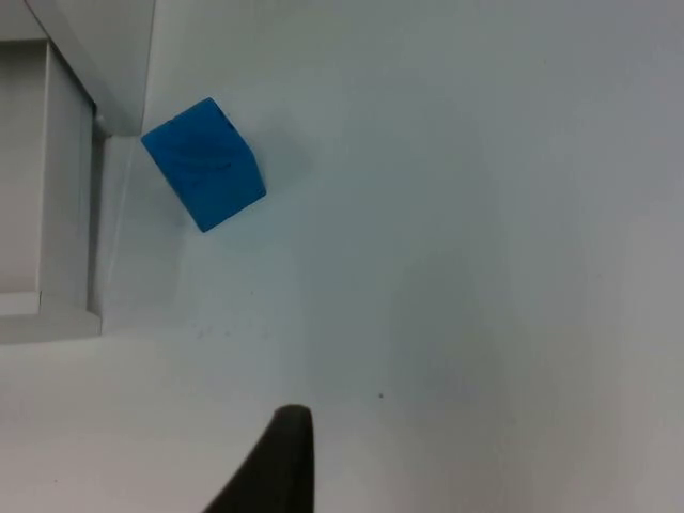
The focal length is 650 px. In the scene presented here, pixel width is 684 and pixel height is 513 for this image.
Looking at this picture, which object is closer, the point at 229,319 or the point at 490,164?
the point at 229,319

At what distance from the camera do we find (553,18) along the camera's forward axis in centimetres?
47.2

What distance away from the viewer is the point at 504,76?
0.45 m

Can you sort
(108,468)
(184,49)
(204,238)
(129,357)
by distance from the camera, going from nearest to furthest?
(108,468) < (129,357) < (204,238) < (184,49)

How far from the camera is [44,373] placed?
0.39 metres

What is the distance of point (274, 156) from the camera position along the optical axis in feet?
1.44

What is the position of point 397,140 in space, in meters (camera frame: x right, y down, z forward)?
(0.038, -0.091, 0.438)

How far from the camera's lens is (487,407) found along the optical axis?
1.207 ft

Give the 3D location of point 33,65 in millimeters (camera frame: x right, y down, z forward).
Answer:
(-181, -124, 388)

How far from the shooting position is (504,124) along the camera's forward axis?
1.441 ft

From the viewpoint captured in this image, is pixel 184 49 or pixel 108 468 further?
pixel 184 49

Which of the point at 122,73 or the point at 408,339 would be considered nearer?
the point at 408,339

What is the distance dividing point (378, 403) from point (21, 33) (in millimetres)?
281

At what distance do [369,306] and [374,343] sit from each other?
2.4cm

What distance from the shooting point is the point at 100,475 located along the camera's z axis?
0.36 m

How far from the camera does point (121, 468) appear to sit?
364mm

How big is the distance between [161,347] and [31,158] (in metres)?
0.17

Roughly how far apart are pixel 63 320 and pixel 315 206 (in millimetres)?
164

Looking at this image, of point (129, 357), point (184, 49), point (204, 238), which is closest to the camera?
point (129, 357)

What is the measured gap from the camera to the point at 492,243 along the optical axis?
0.41m

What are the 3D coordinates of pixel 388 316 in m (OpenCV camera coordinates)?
(0.029, 0.025, 0.391)

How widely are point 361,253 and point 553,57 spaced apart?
20.0cm

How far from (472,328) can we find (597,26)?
24.7 centimetres
